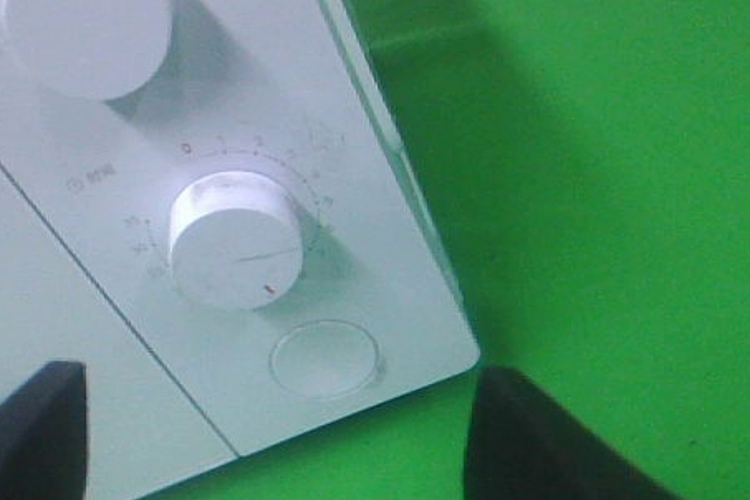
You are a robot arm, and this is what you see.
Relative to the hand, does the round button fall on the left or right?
Going by the photo, right.
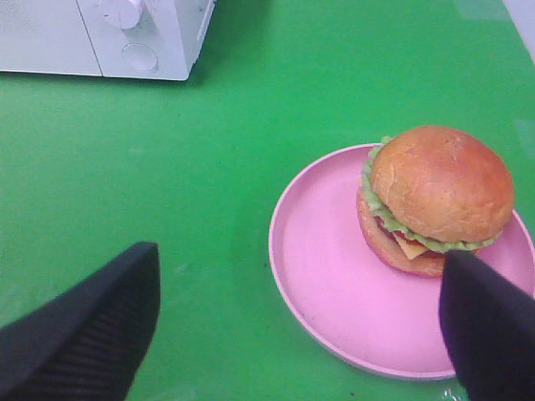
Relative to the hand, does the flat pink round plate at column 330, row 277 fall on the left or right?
Going by the photo, right.
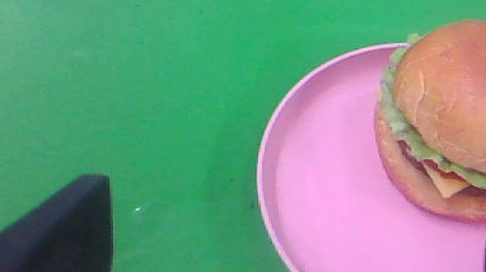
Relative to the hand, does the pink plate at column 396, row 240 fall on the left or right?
Going by the photo, right.
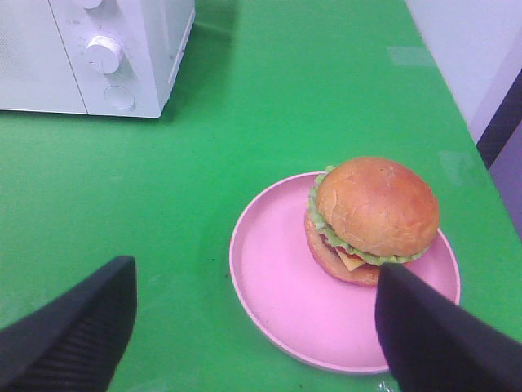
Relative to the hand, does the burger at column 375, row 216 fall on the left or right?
Going by the photo, right.
